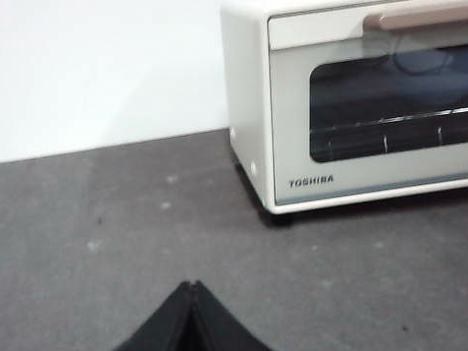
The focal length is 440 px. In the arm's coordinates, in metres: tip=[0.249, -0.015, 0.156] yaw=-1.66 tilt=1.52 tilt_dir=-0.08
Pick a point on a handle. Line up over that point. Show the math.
Handle: at (424, 18)
Spot straight below the gripper: below the picture
Error right in the picture ≈ 0.173 m
Error up in the picture ≈ 0.245 m
Picture right, in the arm's axes = (cos(yaw), sin(yaw)) = (cos(-1.66), sin(-1.66)) = (-0.089, -0.996)
Picture up, in the arm's axes = (-sin(yaw), cos(yaw)) = (0.996, -0.089)
Move = error right · picture right + error up · picture up = 0.173 · (-0.089, -0.996) + 0.245 · (0.996, -0.089) = (0.229, -0.194) m
Goal = tip + move = (0.249, -0.015) + (0.229, -0.194) = (0.478, -0.209) m
Distance to move = √(0.229² + (-0.194)²) = 0.300 m
Lined up before moving (within 0.02 m)? 0.300 ≥ 0.02, so no
